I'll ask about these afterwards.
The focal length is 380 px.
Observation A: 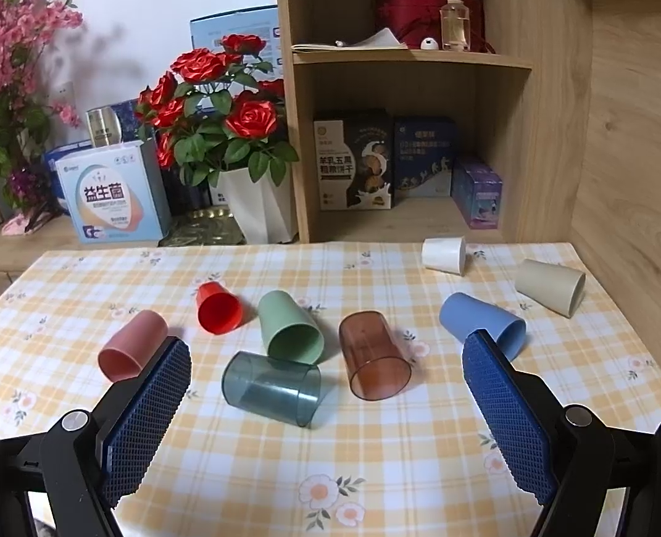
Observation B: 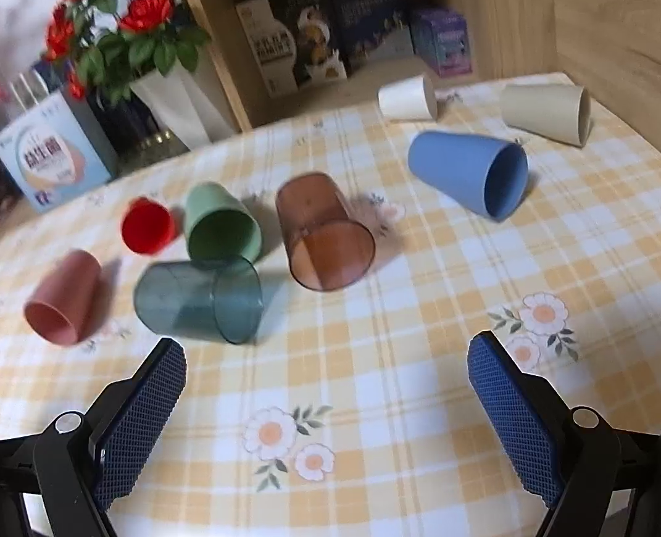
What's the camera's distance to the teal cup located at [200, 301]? 26.7 cm
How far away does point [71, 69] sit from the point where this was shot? 45.9 cm
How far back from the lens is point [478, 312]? 27.2 cm
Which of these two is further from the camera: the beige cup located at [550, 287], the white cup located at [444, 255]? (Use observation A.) The white cup
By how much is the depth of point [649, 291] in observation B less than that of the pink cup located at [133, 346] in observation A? 19.5 cm
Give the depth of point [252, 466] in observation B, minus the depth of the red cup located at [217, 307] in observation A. -30.6 cm
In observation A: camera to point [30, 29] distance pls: 58.4 cm
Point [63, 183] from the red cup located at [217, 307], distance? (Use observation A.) 62.2 cm
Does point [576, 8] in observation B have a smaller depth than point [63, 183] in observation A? Yes
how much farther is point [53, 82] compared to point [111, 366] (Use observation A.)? 46.6 cm
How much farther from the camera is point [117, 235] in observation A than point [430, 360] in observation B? 59.9 cm
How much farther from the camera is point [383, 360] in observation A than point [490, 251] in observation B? 10.5 cm
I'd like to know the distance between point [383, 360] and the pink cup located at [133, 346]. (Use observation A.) 30.4 cm
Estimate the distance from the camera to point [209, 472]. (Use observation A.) 34.8 cm
